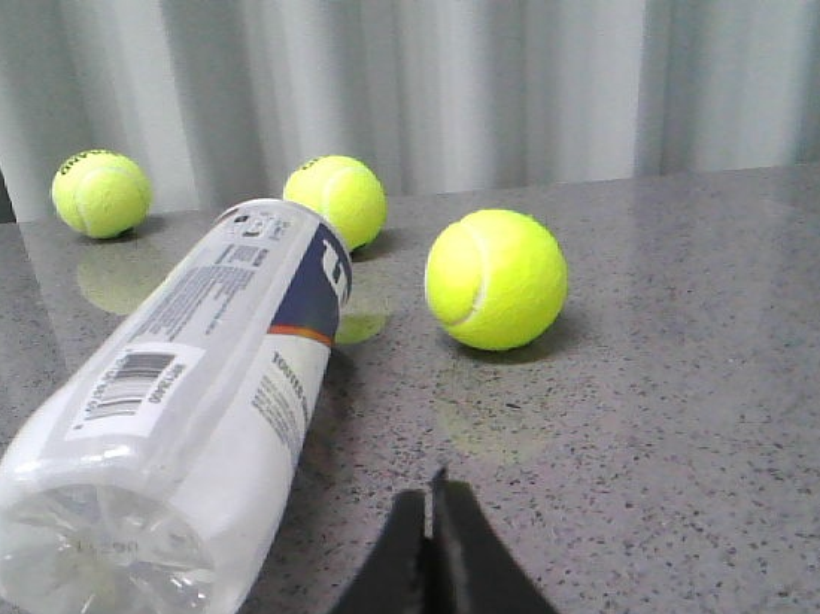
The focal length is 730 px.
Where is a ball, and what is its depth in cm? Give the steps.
Pixel: (495, 277)
Opposite edges: (425, 280), (567, 280)
Apparent size = 567 - 425 = 142 px
True size: about 6.5 cm
Depth = focal length * true size / apparent size = 730 * 6.5 / 142 = 33.4 cm
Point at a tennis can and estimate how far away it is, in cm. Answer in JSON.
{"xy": [194, 401], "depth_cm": 19.6}
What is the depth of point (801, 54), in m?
0.61
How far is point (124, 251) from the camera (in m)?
0.54
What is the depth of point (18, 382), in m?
0.36
